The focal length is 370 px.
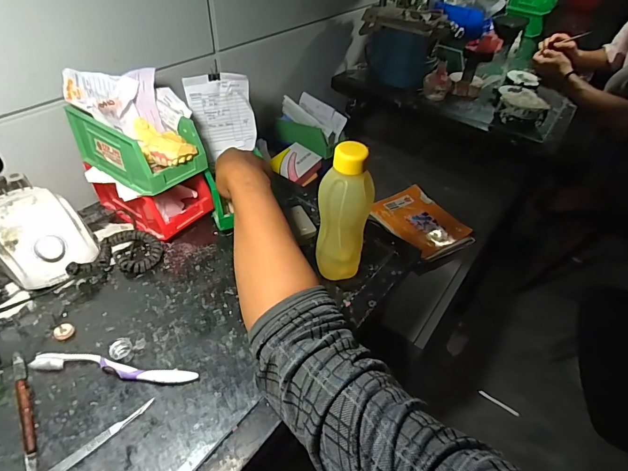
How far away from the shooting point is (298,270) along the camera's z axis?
44.1 cm

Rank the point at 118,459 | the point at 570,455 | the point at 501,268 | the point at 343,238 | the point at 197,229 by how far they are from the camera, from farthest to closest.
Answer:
1. the point at 501,268
2. the point at 570,455
3. the point at 197,229
4. the point at 343,238
5. the point at 118,459

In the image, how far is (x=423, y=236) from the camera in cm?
84.4

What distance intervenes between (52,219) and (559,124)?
1123 millimetres

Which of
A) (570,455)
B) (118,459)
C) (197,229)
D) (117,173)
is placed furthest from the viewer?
(570,455)

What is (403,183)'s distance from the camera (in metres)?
1.047

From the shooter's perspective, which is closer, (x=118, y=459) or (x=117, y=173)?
(x=118, y=459)

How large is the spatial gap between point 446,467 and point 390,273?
1.058 ft

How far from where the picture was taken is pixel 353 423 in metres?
0.321

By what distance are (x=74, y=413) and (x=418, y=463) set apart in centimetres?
36.2

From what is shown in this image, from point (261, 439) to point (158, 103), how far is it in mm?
481

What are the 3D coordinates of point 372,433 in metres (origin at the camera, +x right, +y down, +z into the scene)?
(0.049, 0.165, 0.311)

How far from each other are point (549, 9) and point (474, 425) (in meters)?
1.499

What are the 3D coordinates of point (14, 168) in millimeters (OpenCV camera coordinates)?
(-440, -99, 572)

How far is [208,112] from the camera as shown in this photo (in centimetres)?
63.8

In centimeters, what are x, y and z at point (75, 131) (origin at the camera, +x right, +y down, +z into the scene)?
(-34.5, -15.1, 56.0)

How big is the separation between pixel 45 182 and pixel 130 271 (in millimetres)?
211

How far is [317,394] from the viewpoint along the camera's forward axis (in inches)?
13.90

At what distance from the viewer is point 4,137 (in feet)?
1.810

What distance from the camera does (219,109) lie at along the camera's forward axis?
2.108 ft

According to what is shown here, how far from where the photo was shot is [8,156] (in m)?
0.561

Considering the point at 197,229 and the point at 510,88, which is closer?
the point at 197,229

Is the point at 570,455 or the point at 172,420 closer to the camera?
the point at 172,420
